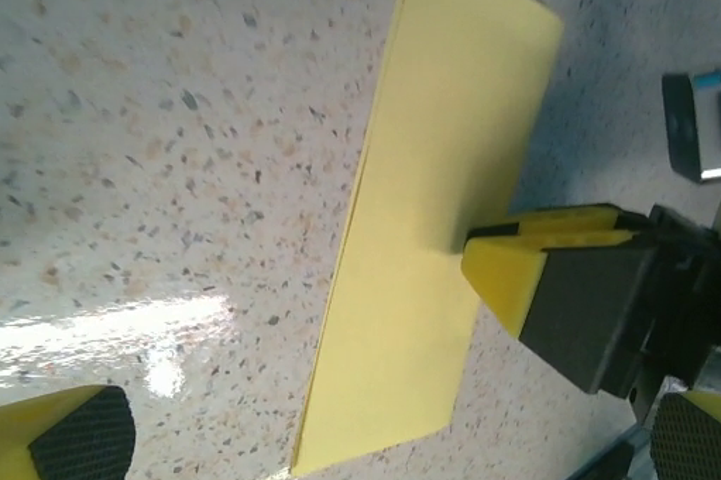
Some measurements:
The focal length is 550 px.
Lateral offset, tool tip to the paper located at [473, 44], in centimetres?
It comes to 3.0 centimetres right.
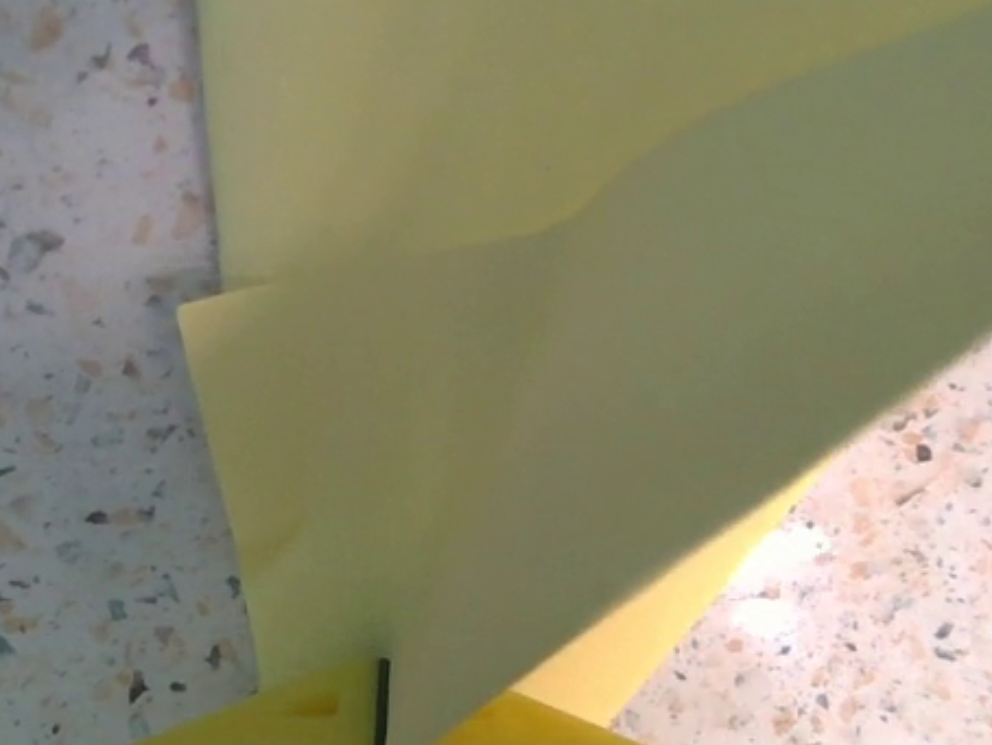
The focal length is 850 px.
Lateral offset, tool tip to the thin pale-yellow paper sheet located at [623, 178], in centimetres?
It comes to 2.5 centimetres right.
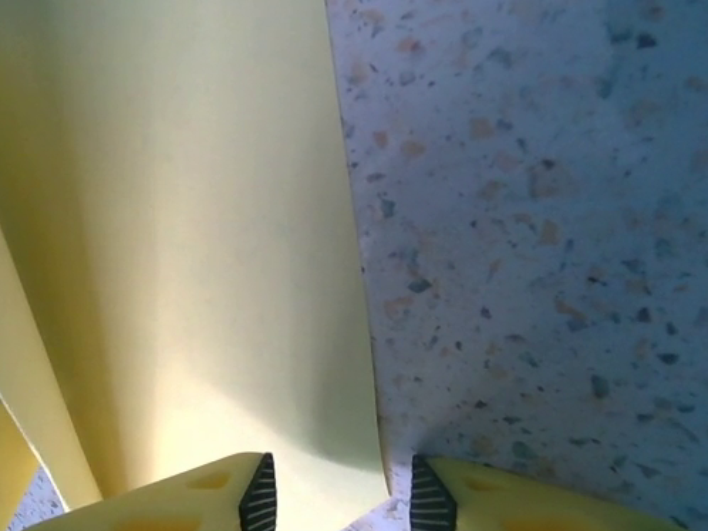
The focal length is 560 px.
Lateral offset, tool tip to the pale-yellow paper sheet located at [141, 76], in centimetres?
It comes to 3.4 centimetres left.
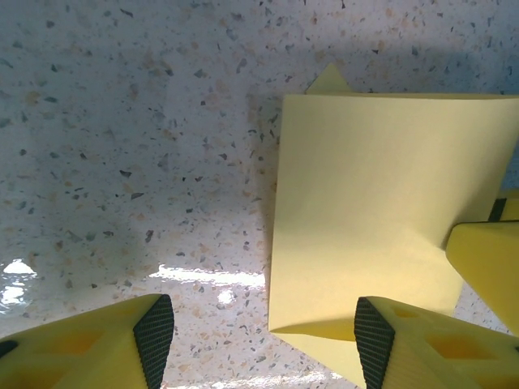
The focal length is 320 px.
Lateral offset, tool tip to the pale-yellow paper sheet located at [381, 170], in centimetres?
It comes to 4.2 centimetres right.
